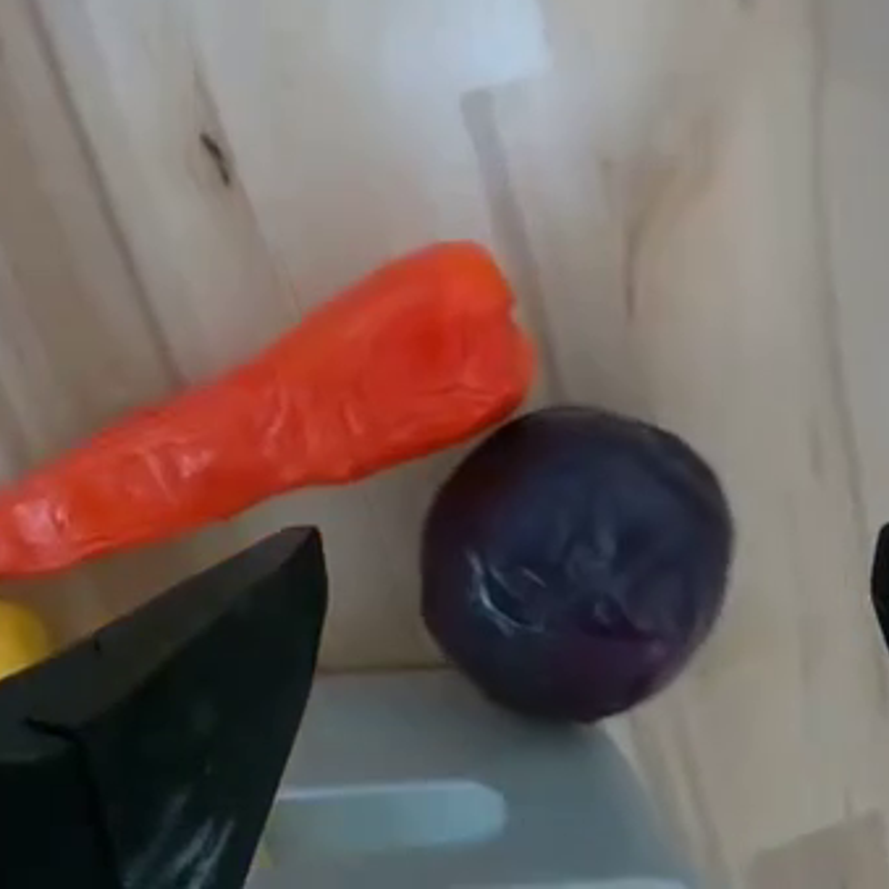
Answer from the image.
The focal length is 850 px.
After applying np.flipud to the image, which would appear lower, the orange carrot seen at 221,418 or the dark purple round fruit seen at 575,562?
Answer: the orange carrot
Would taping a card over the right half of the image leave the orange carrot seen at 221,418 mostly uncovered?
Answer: yes
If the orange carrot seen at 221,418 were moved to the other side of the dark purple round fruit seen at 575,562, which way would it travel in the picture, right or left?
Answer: right
